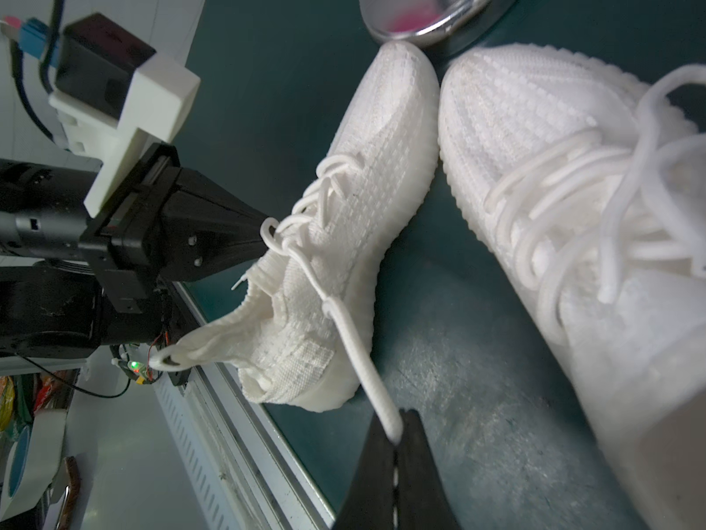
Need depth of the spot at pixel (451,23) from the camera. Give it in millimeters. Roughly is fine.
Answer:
188 millimetres
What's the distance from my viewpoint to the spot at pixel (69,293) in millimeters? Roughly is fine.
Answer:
334 millimetres
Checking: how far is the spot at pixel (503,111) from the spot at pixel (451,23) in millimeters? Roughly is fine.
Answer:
94 millimetres
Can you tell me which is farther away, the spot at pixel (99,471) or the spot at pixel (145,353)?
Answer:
the spot at pixel (99,471)
